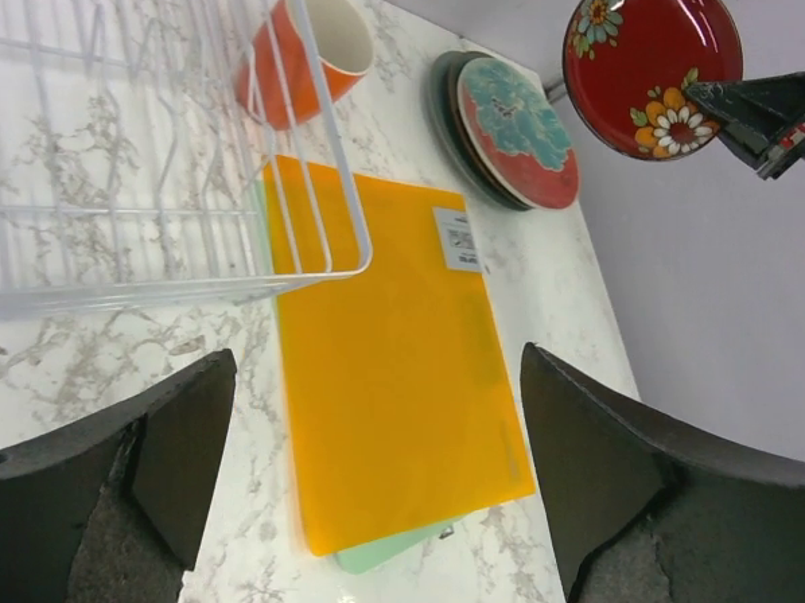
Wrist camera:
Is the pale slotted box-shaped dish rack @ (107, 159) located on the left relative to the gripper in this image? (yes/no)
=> yes
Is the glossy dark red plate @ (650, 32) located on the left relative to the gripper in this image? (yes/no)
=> no
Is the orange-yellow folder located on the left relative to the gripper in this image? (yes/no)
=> no
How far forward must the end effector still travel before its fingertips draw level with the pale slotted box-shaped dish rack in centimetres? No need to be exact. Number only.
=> 22
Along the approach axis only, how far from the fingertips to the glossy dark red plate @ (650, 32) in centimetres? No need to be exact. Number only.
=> 36
